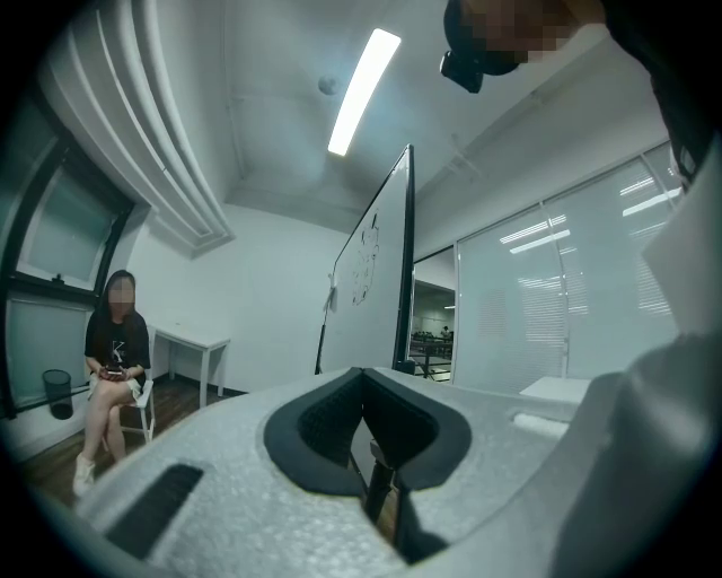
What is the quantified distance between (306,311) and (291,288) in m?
0.354

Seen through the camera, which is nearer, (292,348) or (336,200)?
(292,348)

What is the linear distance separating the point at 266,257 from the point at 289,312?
0.788 m

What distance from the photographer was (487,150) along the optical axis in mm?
1639

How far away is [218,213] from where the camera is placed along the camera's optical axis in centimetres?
140.1

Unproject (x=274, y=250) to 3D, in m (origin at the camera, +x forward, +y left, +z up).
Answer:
(2.146, 1.177, 0.493)

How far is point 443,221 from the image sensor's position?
234.9cm

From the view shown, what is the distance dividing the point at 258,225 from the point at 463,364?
3.107m

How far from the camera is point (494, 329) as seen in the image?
1.376m

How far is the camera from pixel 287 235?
88.34 inches

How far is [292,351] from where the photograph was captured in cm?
200.3

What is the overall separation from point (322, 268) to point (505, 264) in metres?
2.199

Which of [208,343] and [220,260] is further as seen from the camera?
[220,260]

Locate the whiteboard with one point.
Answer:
(372, 272)

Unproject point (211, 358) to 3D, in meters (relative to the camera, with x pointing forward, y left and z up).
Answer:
(1.615, 1.857, -0.897)

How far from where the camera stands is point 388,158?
6.701ft

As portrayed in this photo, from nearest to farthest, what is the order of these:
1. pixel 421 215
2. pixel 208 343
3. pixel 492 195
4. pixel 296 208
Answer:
pixel 208 343 < pixel 492 195 < pixel 296 208 < pixel 421 215

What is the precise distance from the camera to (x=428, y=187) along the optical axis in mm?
2617
